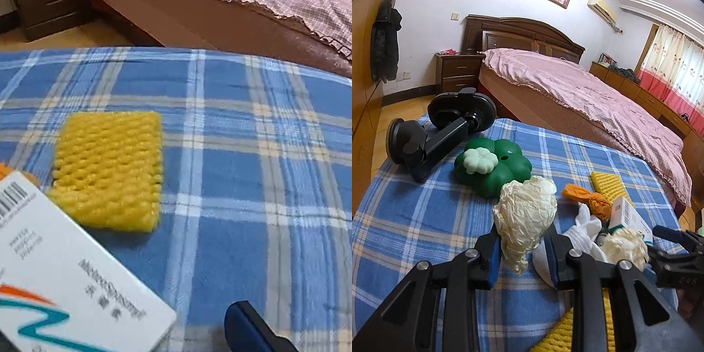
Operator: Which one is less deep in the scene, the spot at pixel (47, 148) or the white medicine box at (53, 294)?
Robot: the white medicine box at (53, 294)
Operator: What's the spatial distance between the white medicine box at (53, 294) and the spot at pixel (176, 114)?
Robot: 5.6in
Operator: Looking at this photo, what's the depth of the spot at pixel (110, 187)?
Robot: 5.8in
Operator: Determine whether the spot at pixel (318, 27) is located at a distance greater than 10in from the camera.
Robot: yes
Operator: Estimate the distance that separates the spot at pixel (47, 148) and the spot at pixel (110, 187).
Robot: 2.6in
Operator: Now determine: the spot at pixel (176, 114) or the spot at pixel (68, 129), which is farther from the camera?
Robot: the spot at pixel (176, 114)
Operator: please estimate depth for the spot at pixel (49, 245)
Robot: 4.1in
